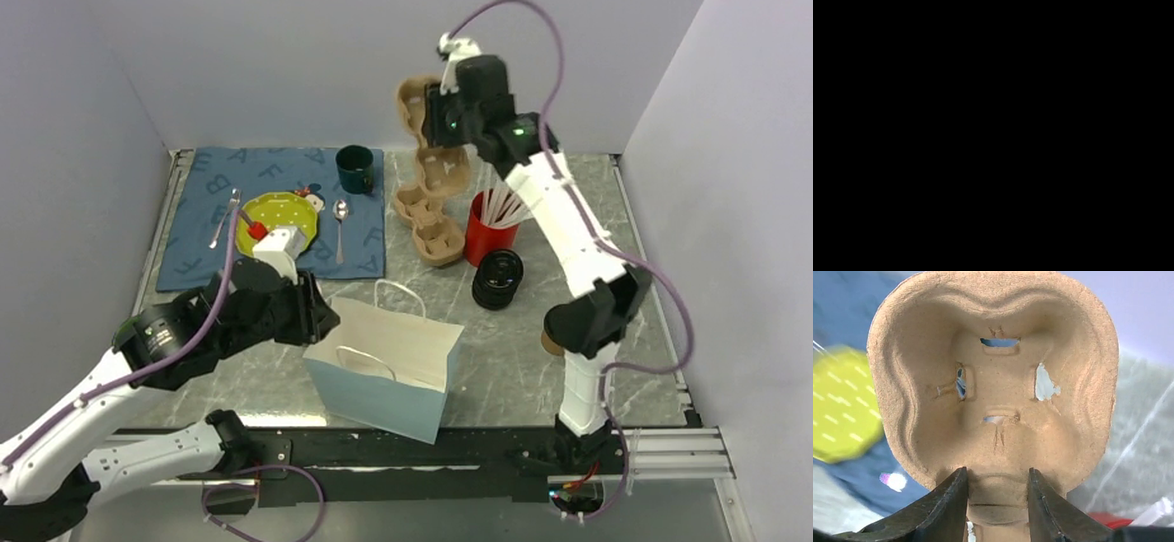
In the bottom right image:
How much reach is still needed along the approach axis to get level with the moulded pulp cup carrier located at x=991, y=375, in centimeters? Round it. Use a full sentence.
The along-axis distance from the fingertips to the moulded pulp cup carrier located at x=991, y=375 works out to 5 centimeters.
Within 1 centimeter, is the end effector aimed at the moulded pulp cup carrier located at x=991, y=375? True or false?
False
